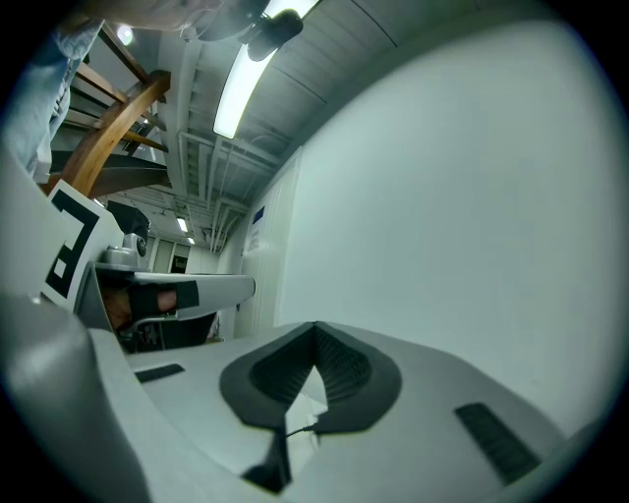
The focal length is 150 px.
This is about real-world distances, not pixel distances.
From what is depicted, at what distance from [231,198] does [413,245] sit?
224.7 centimetres

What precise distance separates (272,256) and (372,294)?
649 millimetres

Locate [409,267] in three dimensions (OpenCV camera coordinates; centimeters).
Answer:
(20.9, 4.1, 29.7)

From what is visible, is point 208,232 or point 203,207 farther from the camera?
point 208,232

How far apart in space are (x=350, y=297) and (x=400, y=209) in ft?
0.89

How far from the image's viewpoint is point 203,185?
1546 mm

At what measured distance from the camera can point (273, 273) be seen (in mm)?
796

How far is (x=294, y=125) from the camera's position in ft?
3.65

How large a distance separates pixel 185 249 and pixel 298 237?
5.46 m

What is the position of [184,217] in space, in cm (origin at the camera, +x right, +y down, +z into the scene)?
(-269.5, -65.3, 243.9)

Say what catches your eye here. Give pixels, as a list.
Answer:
- strip (307, 411)

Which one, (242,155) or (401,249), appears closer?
(401,249)

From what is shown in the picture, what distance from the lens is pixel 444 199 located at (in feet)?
0.84

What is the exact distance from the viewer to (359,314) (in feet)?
1.20

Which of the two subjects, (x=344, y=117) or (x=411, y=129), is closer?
(x=411, y=129)

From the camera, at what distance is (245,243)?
1.52 meters

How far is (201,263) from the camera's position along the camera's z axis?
13.310 feet

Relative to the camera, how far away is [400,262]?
0.32 m
